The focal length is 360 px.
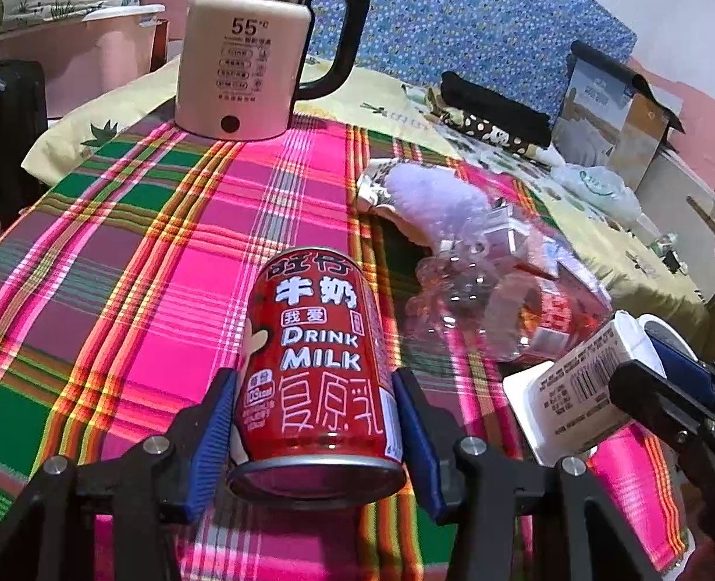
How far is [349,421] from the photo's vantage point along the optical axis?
0.082 meters

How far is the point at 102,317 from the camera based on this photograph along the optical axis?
0.152m

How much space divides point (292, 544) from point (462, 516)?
0.288 feet

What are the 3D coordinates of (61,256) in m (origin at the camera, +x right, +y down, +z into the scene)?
(-0.180, -0.020, 0.164)

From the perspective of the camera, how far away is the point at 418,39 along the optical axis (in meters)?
1.143

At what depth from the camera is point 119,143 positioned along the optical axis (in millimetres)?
275

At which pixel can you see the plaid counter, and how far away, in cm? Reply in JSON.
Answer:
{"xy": [86, 290], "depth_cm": 15.8}

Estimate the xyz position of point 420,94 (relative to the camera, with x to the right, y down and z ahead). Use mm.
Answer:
(262, -743, 1213)

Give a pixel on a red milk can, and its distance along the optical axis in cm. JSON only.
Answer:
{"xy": [319, 371], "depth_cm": 9.1}

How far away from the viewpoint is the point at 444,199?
0.613 ft

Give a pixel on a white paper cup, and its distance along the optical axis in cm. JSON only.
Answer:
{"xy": [580, 389], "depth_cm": 12.3}

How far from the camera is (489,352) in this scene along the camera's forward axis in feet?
0.687

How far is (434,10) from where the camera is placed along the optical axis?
1054mm

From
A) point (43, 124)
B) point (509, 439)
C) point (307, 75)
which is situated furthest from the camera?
point (307, 75)

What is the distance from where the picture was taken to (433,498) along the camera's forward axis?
0.067 meters

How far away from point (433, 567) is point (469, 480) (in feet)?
0.311

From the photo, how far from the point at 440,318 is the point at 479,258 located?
0.137ft

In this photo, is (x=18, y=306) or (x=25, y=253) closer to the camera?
(x=18, y=306)

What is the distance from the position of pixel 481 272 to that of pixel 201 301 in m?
0.160

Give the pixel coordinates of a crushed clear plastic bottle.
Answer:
(499,302)

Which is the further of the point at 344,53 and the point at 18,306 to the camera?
the point at 344,53
